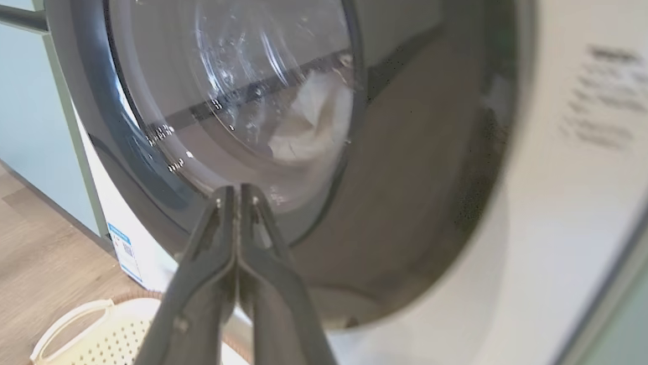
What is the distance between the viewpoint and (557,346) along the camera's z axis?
30.7 cm

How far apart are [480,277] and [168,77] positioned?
33.5cm

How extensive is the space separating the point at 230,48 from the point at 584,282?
0.295 meters

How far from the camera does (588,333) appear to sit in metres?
0.291

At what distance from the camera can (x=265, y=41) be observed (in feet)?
1.031

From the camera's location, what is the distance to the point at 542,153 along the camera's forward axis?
9.70 inches

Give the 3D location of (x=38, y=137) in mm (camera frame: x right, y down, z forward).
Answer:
(-494, -75, 632)

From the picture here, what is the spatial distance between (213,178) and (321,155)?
163mm

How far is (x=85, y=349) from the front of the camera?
1.671 ft

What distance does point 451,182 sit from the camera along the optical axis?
0.235m

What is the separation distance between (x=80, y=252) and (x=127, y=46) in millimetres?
574

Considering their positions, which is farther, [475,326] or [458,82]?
[475,326]

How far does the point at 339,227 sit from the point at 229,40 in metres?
0.181

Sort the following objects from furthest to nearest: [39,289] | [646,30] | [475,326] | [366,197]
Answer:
[39,289]
[475,326]
[366,197]
[646,30]

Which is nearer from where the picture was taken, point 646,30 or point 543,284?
point 646,30

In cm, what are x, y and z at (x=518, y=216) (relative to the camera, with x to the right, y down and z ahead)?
(11.4, 2.0, 27.3)

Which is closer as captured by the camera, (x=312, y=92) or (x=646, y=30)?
(x=646, y=30)

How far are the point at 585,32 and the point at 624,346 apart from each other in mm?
193

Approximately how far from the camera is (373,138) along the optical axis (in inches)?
9.98

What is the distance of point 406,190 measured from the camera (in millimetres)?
254

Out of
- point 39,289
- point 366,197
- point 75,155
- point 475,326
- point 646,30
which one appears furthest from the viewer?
point 39,289

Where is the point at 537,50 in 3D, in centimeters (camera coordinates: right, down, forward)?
(10.6, -6.6, 22.1)

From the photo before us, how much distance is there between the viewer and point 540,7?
0.211m
